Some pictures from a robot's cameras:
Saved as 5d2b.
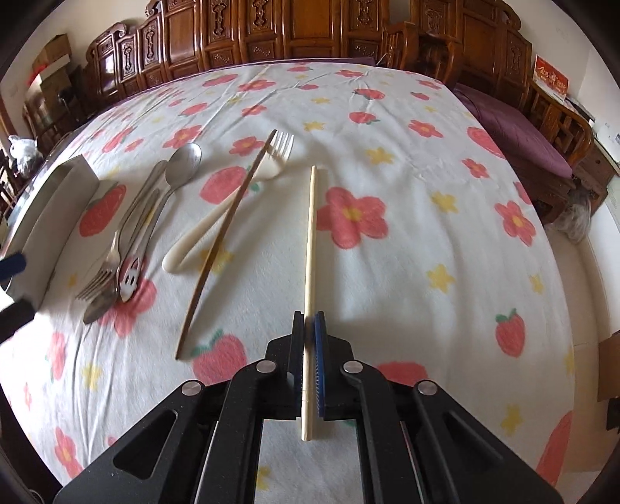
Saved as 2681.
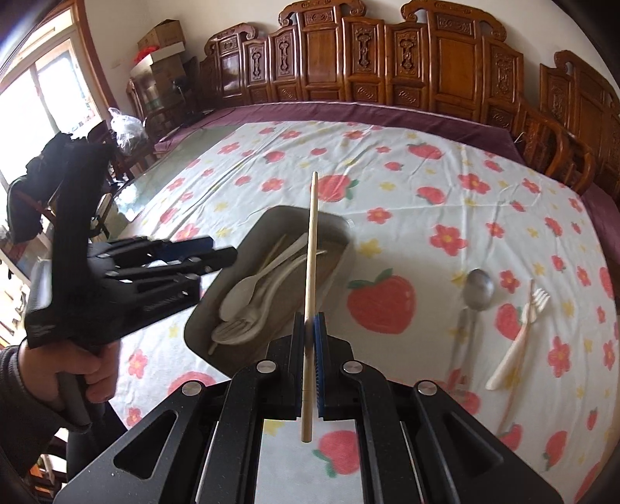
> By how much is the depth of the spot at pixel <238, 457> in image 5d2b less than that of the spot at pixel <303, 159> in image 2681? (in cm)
43.4 cm
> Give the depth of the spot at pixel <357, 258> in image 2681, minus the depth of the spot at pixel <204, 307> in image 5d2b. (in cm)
16.6 cm
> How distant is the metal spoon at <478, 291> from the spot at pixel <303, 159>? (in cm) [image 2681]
40.9 cm
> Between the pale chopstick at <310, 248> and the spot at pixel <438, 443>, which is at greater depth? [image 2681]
The pale chopstick at <310, 248>
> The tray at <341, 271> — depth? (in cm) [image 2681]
24.9 cm
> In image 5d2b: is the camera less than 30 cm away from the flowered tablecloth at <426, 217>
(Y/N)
Y
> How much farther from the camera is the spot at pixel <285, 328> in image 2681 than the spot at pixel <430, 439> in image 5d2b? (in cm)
21.3 cm
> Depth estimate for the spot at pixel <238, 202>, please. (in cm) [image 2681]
42.0 cm
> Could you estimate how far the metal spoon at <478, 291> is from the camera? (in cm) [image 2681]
22.8 cm
